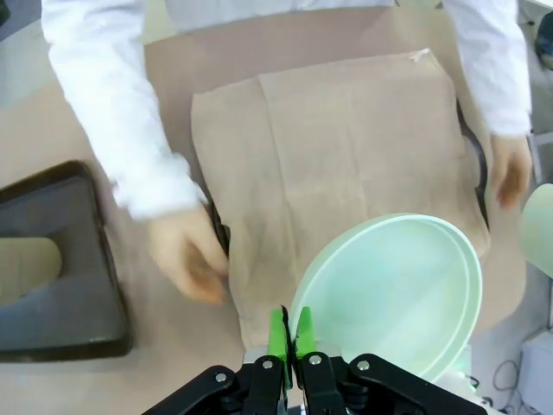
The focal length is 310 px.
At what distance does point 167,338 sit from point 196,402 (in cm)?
35.9

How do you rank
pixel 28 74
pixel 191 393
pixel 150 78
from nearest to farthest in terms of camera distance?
pixel 191 393
pixel 150 78
pixel 28 74

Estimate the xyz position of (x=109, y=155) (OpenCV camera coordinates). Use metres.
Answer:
(-0.157, -0.057, 0.273)

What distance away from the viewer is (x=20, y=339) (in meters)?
0.346

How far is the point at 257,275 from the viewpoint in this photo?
15.64 inches

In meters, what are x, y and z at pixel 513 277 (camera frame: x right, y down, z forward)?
(0.438, 0.114, 0.440)

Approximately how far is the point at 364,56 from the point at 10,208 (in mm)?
598

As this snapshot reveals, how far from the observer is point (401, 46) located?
470mm

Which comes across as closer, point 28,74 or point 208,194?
point 208,194

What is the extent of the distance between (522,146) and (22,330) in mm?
750

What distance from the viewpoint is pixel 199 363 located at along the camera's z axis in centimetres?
41.3

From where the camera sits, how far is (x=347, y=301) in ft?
0.539

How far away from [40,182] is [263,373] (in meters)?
0.422

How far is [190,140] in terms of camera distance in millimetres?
397

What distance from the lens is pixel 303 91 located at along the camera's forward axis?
425 mm

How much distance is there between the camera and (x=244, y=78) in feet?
1.370

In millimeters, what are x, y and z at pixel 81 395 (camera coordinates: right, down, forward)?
(-300, 286, 371)

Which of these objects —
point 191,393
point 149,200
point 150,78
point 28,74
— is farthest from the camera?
point 28,74

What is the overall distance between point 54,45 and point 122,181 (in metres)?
0.169

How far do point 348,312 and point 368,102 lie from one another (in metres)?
0.352

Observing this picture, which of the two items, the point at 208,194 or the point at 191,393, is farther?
the point at 208,194

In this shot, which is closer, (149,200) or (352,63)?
(149,200)

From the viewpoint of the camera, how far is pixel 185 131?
0.396 meters
